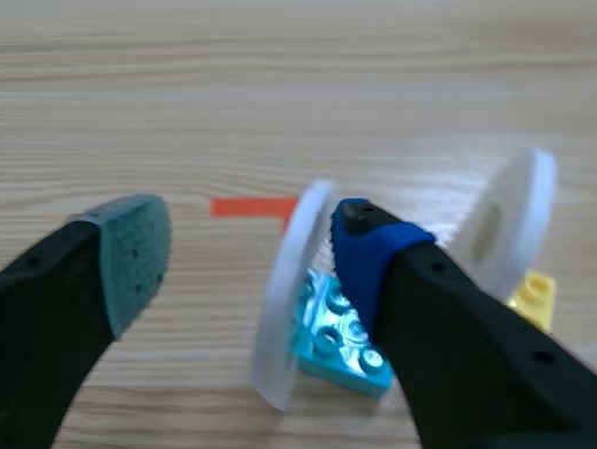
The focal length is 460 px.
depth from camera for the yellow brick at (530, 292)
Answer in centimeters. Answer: 16 centimeters
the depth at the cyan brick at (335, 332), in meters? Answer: 0.16 meters
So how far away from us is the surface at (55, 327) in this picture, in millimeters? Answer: 95 millimeters
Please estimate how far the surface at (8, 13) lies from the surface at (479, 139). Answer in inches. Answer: 11 inches
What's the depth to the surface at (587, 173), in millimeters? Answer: 216 millimeters
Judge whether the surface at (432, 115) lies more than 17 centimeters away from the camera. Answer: yep
